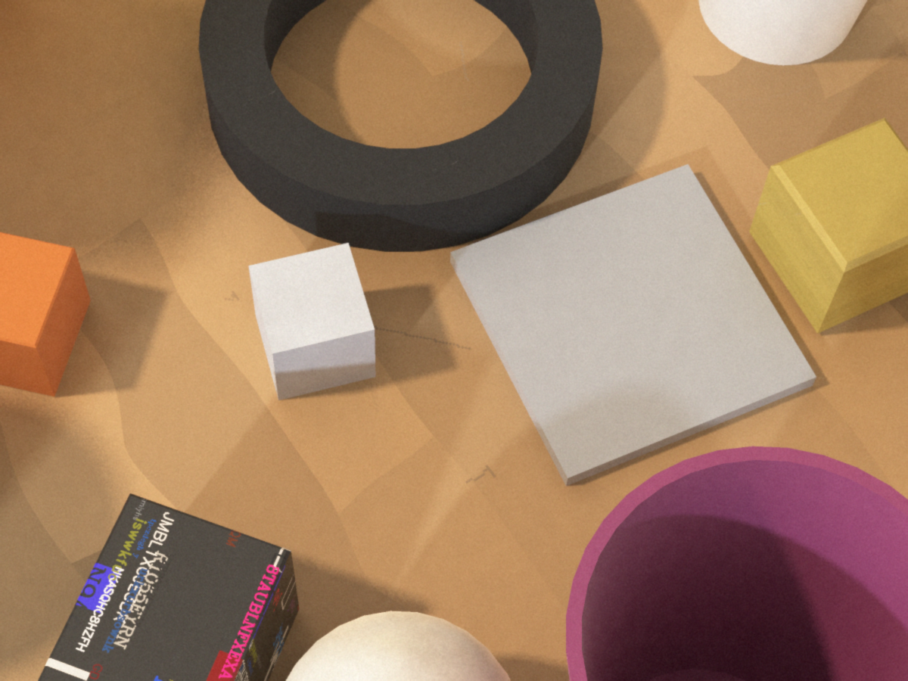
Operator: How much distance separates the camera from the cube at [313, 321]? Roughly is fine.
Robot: 45 cm
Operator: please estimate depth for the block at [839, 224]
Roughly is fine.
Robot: 46 cm
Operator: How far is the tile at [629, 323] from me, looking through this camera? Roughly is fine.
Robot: 48 cm
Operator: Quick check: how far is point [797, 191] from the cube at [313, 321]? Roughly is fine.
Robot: 13 cm
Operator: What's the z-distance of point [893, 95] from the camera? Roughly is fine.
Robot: 52 cm
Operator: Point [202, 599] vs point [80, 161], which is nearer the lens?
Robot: point [202, 599]
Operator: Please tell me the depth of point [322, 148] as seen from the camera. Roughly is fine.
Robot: 48 cm
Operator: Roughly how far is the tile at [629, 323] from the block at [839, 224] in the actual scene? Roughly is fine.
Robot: 6 cm
